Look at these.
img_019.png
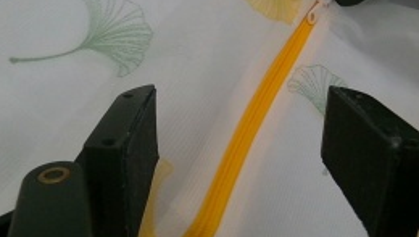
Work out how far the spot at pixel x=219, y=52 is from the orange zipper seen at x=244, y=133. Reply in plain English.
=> I'd say 44 mm.
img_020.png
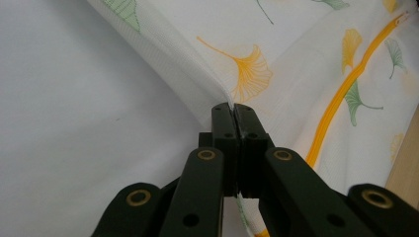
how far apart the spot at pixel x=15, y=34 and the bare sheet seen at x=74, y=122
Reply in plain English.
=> Best guess: 55 mm.
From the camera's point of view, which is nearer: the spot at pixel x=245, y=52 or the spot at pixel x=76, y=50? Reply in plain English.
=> The spot at pixel x=76, y=50 is closer to the camera.
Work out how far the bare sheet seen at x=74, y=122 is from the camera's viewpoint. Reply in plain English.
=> It's about 112 mm away.
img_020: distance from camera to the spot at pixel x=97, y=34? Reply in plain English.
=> Its depth is about 128 mm.
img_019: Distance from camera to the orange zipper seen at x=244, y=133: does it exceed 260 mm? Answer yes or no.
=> no
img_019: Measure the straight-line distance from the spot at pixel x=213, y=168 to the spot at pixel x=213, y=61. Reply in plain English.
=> About 54 mm apart.
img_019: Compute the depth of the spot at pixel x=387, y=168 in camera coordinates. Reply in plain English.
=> About 76 mm from the camera.
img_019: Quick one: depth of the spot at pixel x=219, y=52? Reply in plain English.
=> Somewhere near 179 mm.
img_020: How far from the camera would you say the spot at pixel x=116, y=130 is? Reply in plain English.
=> 119 mm.
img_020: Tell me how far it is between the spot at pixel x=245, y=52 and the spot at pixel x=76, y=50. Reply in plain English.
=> They're about 117 mm apart.
